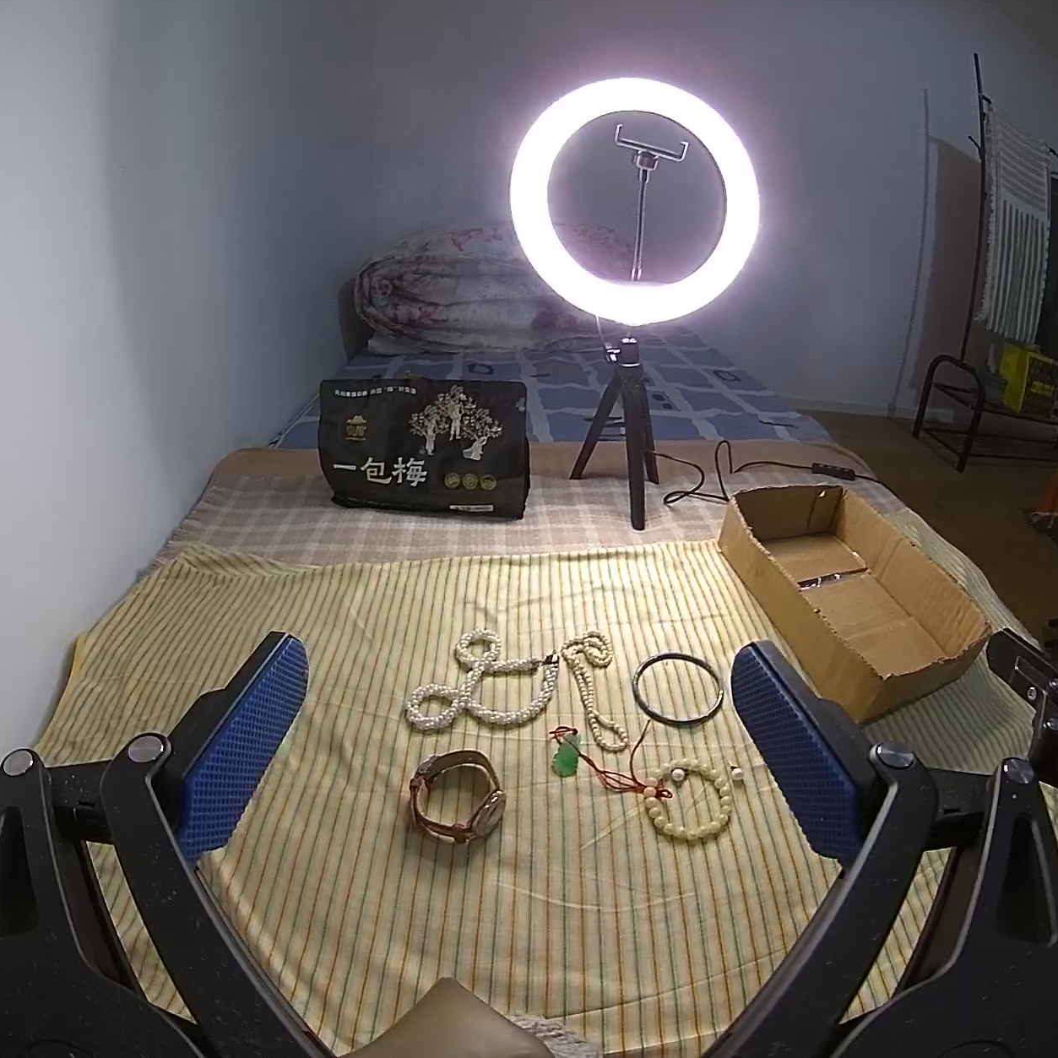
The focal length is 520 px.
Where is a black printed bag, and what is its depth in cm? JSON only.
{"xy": [429, 446], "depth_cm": 55.5}
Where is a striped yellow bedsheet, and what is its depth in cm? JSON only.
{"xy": [594, 922], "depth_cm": 21.0}
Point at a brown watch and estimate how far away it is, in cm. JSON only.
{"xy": [491, 811], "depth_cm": 26.4}
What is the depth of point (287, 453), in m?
0.693
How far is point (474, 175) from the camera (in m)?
1.410
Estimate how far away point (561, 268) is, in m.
0.477
